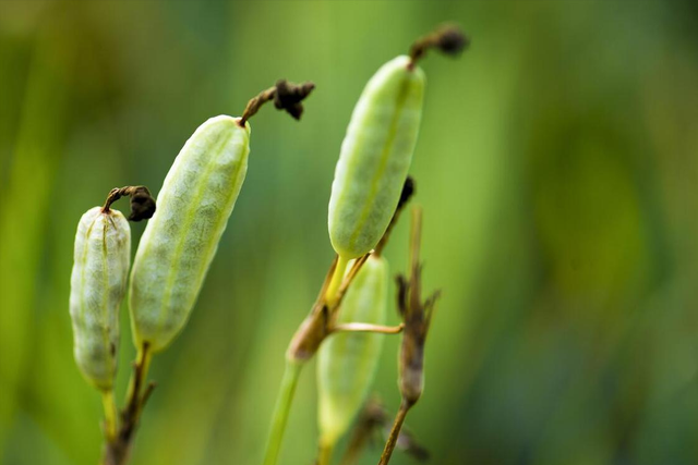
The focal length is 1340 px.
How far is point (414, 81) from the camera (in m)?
0.241
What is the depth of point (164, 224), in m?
0.271
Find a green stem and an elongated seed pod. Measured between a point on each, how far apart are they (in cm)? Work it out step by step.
Green stem: at (109, 414), depth ≈ 28.7 cm
Elongated seed pod: at (185, 229), depth ≈ 27.0 cm
Offset across the image ≈ 4.4 cm
Depth offset = 28.7 - 27.0 = 1.7 cm
Distance = √(offset across the image² + depth offset²) = √(4.4² + 1.7²) = 4.7 cm
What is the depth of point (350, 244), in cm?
26.0
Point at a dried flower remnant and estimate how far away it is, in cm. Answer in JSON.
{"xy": [441, 43], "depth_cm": 24.5}
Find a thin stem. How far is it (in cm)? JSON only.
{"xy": [369, 328], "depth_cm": 28.6}
